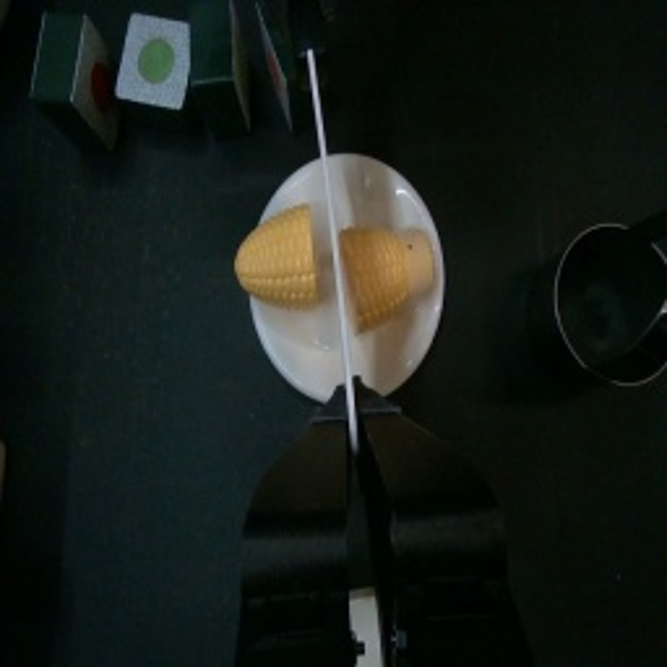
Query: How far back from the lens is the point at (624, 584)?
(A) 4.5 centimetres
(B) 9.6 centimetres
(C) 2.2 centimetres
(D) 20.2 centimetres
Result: D
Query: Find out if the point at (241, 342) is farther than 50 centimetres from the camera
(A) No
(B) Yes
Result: A
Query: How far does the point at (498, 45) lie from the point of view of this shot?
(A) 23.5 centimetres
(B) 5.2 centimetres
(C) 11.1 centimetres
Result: A
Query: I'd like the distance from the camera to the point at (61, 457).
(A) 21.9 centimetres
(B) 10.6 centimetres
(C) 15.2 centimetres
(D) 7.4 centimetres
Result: A
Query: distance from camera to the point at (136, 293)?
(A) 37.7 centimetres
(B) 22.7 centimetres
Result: B
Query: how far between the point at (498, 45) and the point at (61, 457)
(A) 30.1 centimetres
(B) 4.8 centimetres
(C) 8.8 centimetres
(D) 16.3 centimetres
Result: A
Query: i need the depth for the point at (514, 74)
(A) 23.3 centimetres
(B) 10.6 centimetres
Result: A
